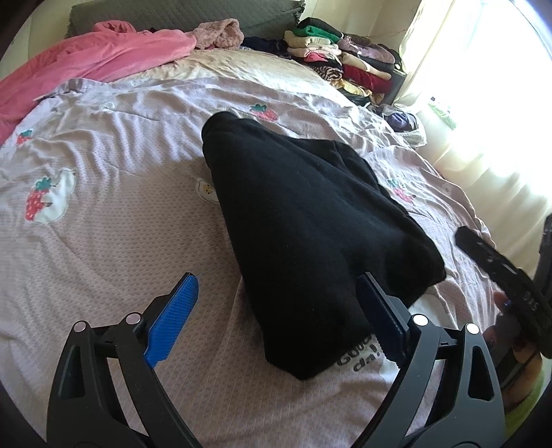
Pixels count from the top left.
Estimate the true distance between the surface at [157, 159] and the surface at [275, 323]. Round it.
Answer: 22 centimeters
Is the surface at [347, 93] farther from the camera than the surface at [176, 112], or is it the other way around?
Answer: the surface at [347, 93]
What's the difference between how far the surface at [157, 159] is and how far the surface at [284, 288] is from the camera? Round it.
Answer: 10 centimeters
